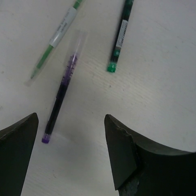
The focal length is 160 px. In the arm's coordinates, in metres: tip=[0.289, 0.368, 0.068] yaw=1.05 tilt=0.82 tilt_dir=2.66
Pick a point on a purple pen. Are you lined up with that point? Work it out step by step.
Purple pen: pixel (61, 98)
Going straight down, the gripper lands at: (74, 111)
Gap right in the image ≈ -0.015 m
Gap up in the image ≈ 0.017 m
Image right, in the arm's axes = (cos(yaw), sin(yaw)) = (cos(1.05), sin(1.05)) = (0.498, 0.867)
Image up, in the arm's axes = (-sin(yaw), cos(yaw)) = (-0.867, 0.498)
Move = gap right * image right + gap up * image up = -0.015 * (0.498, 0.867) + 0.017 * (-0.867, 0.498) = (-0.022, -0.005) m
Target = tip + move = (0.289, 0.368) + (-0.022, -0.005) = (0.267, 0.363) m
Distance to move = sqrt((-0.022)^2 + (-0.005)^2) = 0.023 m
Lined up (within 0.02 m)? 0.023 >= 0.02, so no
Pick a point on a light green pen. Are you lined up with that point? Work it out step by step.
Light green pen: pixel (55, 40)
Going straight down, the gripper lands at: (74, 111)
Gap right in the image ≈ -0.022 m
Gap up in the image ≈ 0.083 m
Image right, in the arm's axes = (cos(yaw), sin(yaw)) = (cos(1.05), sin(1.05)) = (0.498, 0.867)
Image up, in the arm's axes = (-sin(yaw), cos(yaw)) = (-0.867, 0.498)
Move = gap right * image right + gap up * image up = -0.022 * (0.498, 0.867) + 0.083 * (-0.867, 0.498) = (-0.083, 0.022) m
Target = tip + move = (0.289, 0.368) + (-0.083, 0.022) = (0.206, 0.390) m
Distance to move = sqrt((-0.083)^2 + 0.022^2) = 0.086 m
Lined up (within 0.02 m)? 0.086 >= 0.02, so no
